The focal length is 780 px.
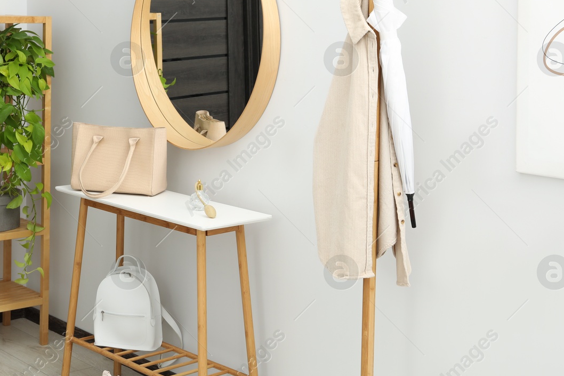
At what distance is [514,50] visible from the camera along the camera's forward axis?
1.84m

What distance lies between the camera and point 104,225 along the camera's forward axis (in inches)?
126

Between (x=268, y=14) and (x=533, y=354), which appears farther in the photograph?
(x=268, y=14)

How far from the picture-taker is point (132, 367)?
255cm

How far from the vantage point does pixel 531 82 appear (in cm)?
181

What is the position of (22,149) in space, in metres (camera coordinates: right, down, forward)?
(-1.04, -0.16, 3.06)

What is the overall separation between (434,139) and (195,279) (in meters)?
1.14

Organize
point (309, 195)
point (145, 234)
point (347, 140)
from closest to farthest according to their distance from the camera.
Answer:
point (347, 140)
point (309, 195)
point (145, 234)

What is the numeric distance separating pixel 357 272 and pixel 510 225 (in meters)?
0.38

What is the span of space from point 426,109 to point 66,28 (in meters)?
1.87

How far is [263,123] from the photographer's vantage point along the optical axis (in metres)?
2.47

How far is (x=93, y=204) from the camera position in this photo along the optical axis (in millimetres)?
2727

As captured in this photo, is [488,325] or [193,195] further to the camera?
[193,195]

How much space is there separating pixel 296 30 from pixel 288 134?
32 cm

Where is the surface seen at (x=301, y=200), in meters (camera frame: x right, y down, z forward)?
(0.06, 0.04, 2.38)

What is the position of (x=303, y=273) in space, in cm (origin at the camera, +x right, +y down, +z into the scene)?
(6, 26, 240)

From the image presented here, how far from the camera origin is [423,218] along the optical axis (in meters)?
2.07

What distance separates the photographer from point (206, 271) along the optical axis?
8.18 feet

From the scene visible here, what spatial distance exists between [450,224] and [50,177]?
6.48 ft

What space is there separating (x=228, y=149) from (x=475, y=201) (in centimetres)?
94

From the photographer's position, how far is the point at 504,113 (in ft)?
6.16

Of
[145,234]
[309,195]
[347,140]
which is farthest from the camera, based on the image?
[145,234]
